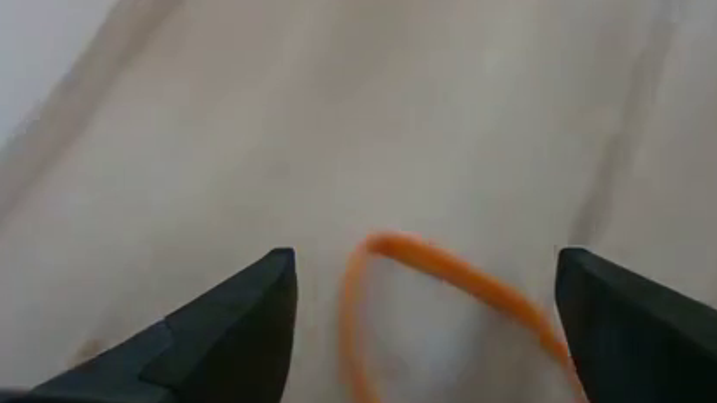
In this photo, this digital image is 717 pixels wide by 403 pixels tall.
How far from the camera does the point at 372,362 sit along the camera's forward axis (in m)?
0.121

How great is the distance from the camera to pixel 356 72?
144 mm

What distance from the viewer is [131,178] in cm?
13.1

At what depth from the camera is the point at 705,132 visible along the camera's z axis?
14.5 cm

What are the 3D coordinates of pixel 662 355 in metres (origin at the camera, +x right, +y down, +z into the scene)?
(0.040, 0.020, 0.073)

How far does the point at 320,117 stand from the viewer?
0.139 metres

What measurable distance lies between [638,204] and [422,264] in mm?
57

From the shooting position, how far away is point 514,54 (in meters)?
0.149

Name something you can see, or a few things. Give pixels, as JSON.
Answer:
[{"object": "orange rubber band", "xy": [464, 311]}]

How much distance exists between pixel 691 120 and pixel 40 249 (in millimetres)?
163

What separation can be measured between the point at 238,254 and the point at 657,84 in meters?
0.119

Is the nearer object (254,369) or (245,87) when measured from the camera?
(254,369)

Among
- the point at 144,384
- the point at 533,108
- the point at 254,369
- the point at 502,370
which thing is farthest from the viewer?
the point at 533,108

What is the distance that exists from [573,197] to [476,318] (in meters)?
0.040

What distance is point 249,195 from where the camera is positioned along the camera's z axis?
0.131m

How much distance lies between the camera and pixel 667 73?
0.494 ft

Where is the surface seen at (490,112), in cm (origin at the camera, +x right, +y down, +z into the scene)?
(3.4, -2.3, 14.3)

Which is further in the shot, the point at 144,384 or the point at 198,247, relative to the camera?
the point at 198,247
